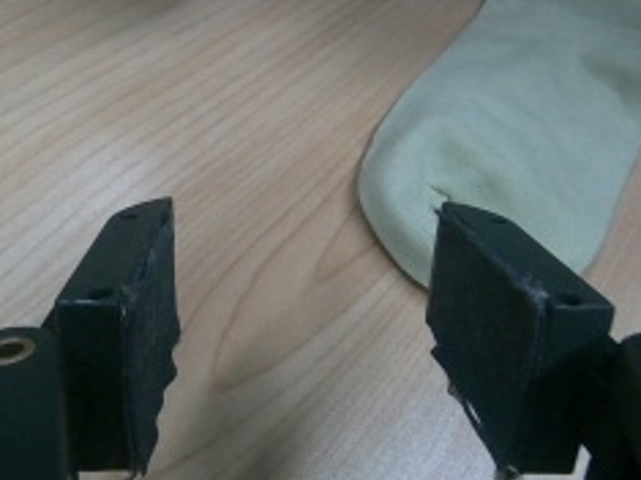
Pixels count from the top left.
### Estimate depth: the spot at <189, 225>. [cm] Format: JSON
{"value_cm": 15.0}

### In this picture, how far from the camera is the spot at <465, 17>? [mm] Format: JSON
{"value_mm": 247}

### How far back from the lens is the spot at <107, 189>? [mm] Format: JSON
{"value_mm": 149}

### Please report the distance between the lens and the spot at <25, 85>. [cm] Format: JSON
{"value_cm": 16.1}

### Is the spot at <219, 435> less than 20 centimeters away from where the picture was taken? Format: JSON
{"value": true}

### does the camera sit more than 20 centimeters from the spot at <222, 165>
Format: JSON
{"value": false}

